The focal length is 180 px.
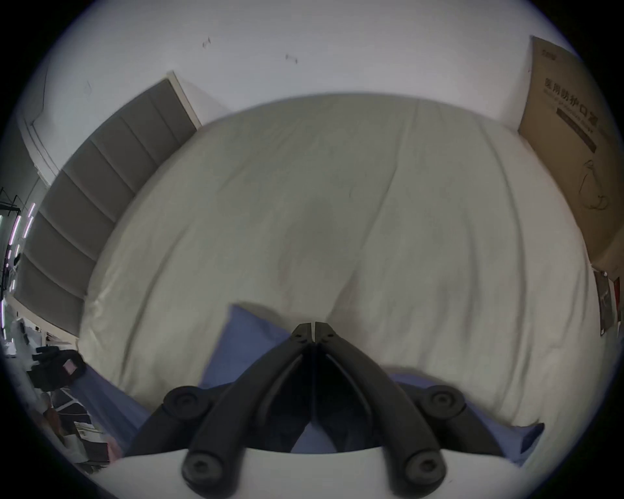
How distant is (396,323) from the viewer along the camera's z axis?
0.148 m

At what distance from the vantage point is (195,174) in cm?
37.6

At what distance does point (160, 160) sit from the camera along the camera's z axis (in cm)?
56.7

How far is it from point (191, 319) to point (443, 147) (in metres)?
0.498

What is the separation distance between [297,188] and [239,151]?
0.234 meters

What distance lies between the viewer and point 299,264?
197 mm

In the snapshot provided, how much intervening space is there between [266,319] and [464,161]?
1.306 ft

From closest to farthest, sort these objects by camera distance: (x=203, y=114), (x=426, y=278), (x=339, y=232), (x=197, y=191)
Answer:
1. (x=426, y=278)
2. (x=339, y=232)
3. (x=197, y=191)
4. (x=203, y=114)

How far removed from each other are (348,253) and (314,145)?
23.6 cm

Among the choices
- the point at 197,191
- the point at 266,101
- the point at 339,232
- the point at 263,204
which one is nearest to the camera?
the point at 339,232

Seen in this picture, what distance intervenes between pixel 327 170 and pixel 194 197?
26.7 centimetres

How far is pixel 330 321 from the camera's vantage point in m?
0.162

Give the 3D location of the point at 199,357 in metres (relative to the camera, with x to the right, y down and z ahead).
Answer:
(-0.129, 0.124, 0.162)

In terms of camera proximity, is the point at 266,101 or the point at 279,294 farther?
the point at 266,101

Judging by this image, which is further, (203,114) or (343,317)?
(203,114)

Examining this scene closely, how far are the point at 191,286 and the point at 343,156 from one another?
0.988 feet

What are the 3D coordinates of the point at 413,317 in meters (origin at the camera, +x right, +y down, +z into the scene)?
(0.093, 0.062, 0.146)

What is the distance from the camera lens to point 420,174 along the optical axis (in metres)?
0.230

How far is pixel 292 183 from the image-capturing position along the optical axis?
10.46 inches

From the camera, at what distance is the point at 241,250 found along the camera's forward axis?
222 mm

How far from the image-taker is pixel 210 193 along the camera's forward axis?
0.308 m

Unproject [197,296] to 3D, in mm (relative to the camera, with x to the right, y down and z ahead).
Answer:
(-147, 60, 202)
